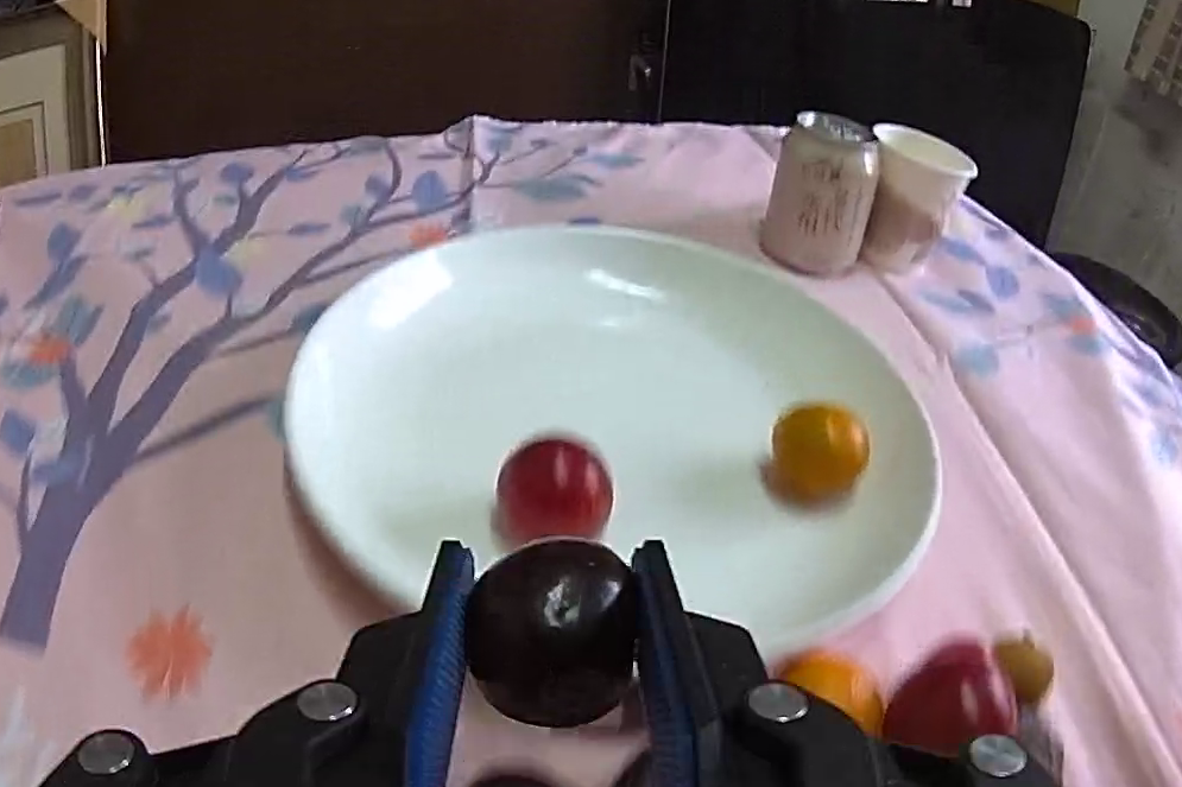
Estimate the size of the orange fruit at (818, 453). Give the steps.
Real size ≈ 4.1 cm
Opposite edges: (807, 509), (829, 404)
Size in pixels = sqrt((829 - 807)^2 + (509 - 404)^2) = 107 px
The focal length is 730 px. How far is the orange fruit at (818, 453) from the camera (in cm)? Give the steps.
Depth = focal length * real size / size in pixels = 730 * 4.1 / 107 = 28.0 cm
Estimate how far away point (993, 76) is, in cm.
112.3
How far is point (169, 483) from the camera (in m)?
0.261
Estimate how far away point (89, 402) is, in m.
0.293
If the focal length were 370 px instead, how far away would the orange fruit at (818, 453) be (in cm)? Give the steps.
Depth = focal length * real size / size in pixels = 370 * 4.1 / 107 = 14.2 cm
